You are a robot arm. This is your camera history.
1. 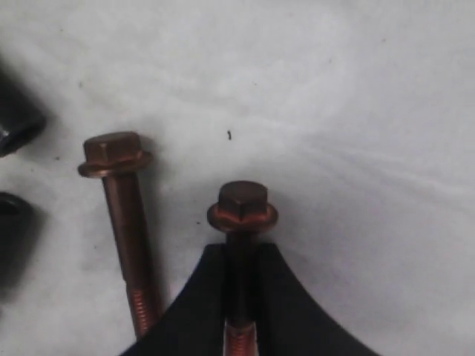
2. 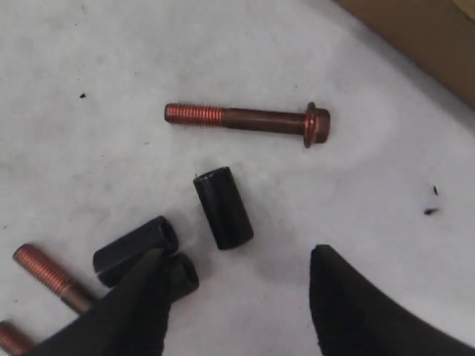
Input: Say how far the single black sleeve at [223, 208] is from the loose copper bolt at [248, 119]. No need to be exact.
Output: About 4 cm.
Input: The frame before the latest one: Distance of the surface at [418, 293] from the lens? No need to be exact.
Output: 13 cm from the camera.
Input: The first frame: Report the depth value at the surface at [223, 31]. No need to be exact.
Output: 10 cm from the camera.
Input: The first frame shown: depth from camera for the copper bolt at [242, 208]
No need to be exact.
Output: It's 10 cm away.
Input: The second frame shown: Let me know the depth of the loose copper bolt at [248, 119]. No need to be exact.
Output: The loose copper bolt at [248, 119] sits about 16 cm away.
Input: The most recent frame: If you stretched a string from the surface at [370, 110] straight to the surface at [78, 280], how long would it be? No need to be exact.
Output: roughly 16 cm
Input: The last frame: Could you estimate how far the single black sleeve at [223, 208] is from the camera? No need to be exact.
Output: 16 cm from the camera.
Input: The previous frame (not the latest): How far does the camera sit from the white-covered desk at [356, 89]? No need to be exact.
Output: Somewhere near 11 cm.
